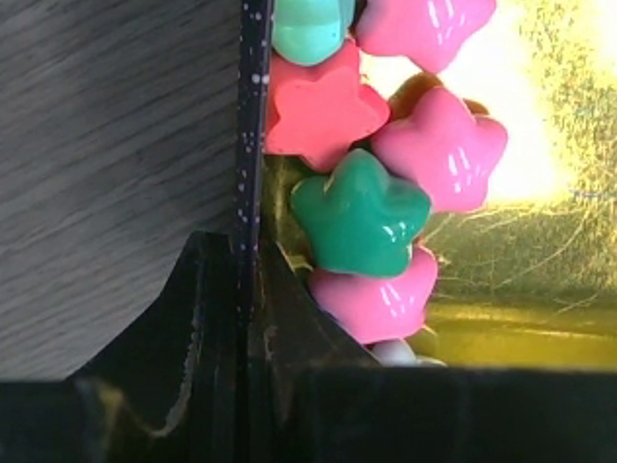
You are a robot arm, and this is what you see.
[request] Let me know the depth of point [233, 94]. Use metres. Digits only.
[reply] 0.147
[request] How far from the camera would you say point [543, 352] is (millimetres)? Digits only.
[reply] 167
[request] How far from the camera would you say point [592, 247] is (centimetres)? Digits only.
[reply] 16.0
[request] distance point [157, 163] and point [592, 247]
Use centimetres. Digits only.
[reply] 9.0
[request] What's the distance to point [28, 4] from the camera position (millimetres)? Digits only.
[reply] 136
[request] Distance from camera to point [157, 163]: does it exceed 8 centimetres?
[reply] yes
